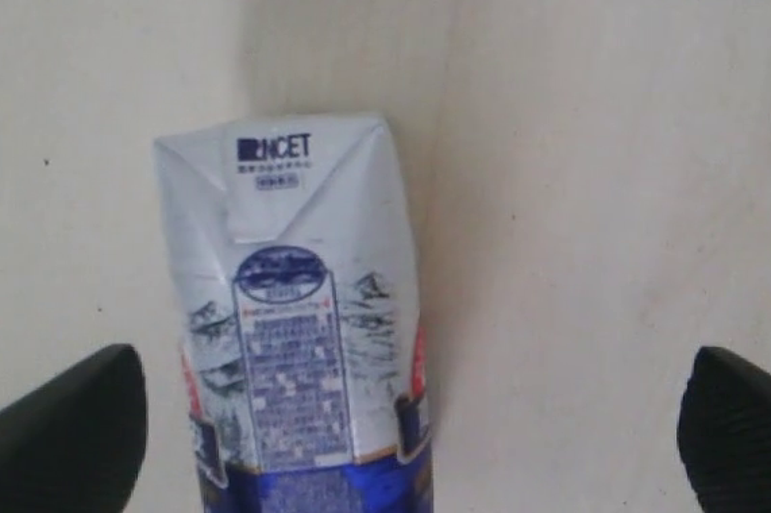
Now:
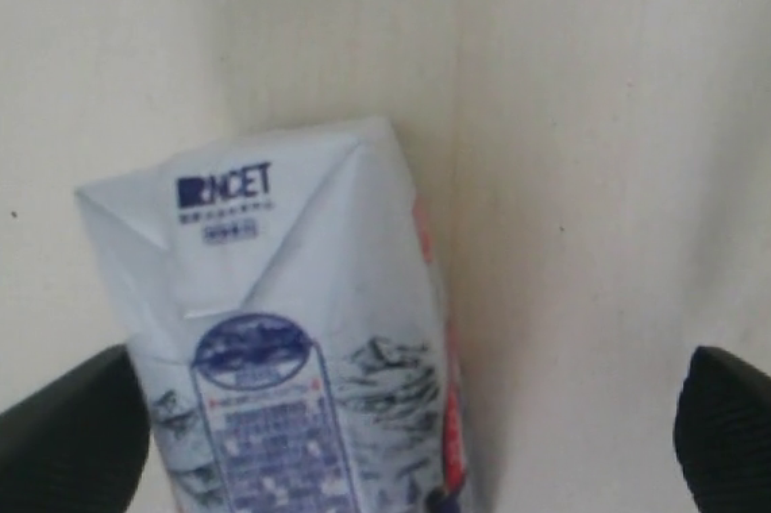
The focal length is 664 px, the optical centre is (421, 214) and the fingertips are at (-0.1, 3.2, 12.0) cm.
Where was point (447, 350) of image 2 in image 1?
[418, 295]
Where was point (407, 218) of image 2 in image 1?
[402, 188]
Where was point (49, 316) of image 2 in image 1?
[64, 256]
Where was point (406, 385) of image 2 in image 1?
[391, 312]
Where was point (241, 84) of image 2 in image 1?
[262, 74]
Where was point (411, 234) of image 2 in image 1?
[402, 202]
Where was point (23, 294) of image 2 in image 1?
[44, 234]
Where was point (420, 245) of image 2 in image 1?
[408, 211]
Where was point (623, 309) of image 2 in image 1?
[554, 284]
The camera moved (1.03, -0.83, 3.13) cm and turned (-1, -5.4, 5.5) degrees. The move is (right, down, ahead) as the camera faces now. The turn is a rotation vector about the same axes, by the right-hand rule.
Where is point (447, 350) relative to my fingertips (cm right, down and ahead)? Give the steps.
Same point in image 1: (418, 295)
Lens distortion: small
Corrected for the turn = (418, 295) rotated by (1, 5.4, -5.5) degrees = (488, 281)
Parallax in y = 281 − 350 = -69 px
Pixels from centre = 281 − 214 = 67 px
Depth = (focal length × move down − pixels from centre × move ahead) / parallax = (664 × (-0.83) − 67 × 3.13) / (-69) = (-551.12 − 209.71) / (-69) = -760.83 / (-69) = 11.0 cm
Right of the camera = (x − centre x) × depth / focal length = (447 − 421) × 11.0 / 664 = 0.4 cm
Down from the camera = (y − centre y) × depth / focal length = (350 − 214) × 11.0 / 664 = 2.3 cm
From the fingertips = (right, down, depth) − fingertips = (0.4, 2.3, 11.0) − (-0.1, 3.2, 12.0) = (0.5, -0.9, -1.0) cm
Between the fingers? maybe
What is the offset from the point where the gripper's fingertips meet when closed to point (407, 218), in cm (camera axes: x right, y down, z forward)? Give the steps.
Same point in image 1: (402, 188)
Lens distortion: small
Corrected for the turn = (402, 188) rotated by (1, 5.4, -5.5) degrees = (462, 175)
Parallax in x = 462 − 407 = 55 px
Pixels from centre = 462 − 421 = 41 px
Depth = (focal length × move right − pixels from centre × move ahead) / parallax = (664 × 1.03 − 41 × 3.13) / 55 = (683.92 − 128.33) / 55 = 555.59 / 55 = 10.1 cm
Right of the camera = (x − centre x) × depth / focal length = (407 − 421) × 10.1 / 664 = -0.2 cm
Down from the camera = (y − centre y) × depth / focal length = (218 − 214) × 10.1 / 664 = 0.1 cm
From the fingertips = (right, down, depth) − fingertips = (-0.2, 0.1, 10.1) − (-0.1, 3.2, 12.0) = (-0.1, -3.1, -1.9) cm
Between the fingers? no
